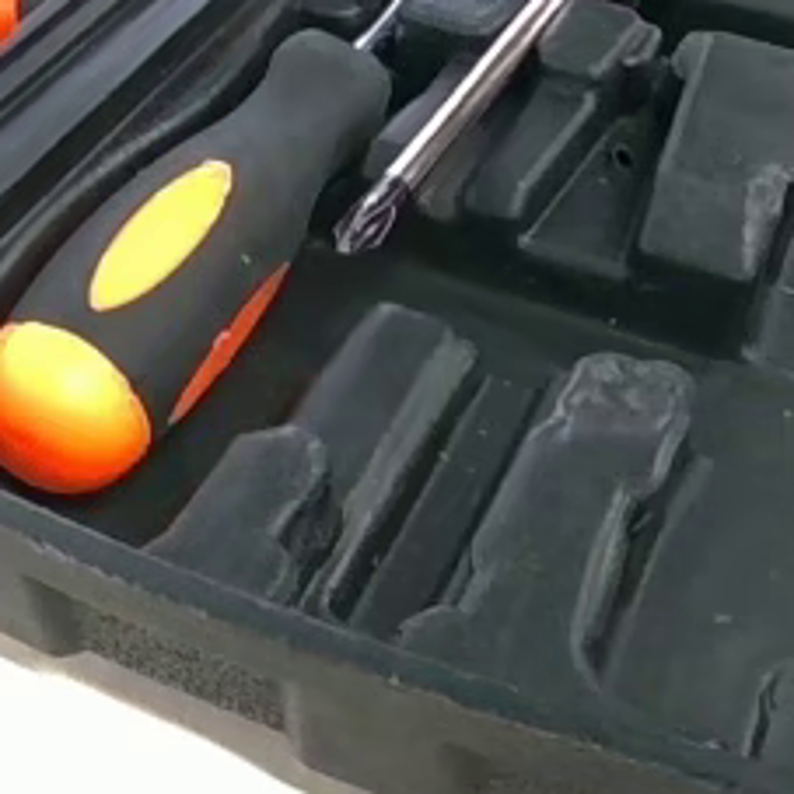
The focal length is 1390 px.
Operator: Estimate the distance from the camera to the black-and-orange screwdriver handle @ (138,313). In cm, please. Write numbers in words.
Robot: sixteen centimetres
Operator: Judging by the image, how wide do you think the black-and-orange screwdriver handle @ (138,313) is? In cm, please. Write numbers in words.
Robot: two centimetres
